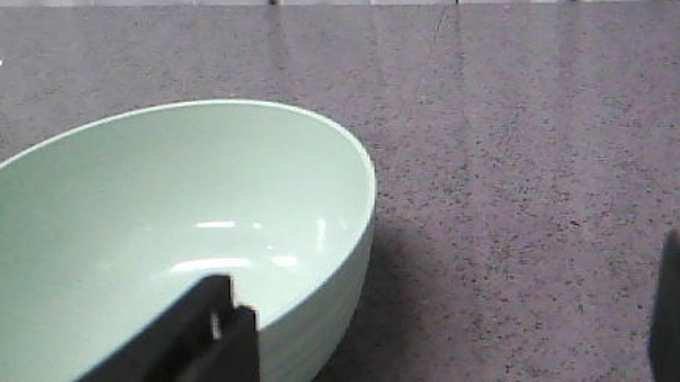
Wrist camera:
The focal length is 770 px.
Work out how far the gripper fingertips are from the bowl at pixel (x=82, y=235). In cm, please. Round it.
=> Close to 35 centimetres.
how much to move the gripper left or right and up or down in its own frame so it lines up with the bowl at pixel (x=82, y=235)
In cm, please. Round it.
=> It's 19 centimetres left and 13 centimetres down.
